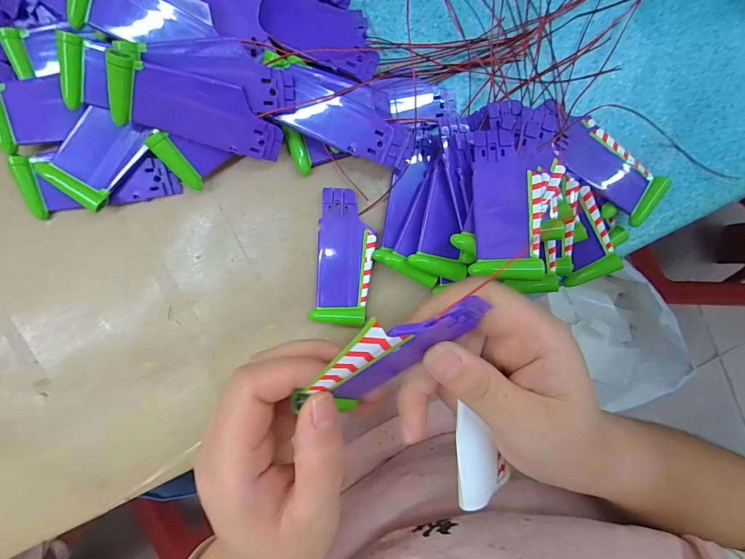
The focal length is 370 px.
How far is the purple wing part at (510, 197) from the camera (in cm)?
21.0
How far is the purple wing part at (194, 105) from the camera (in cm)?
21.1
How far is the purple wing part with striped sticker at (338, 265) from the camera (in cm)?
25.2
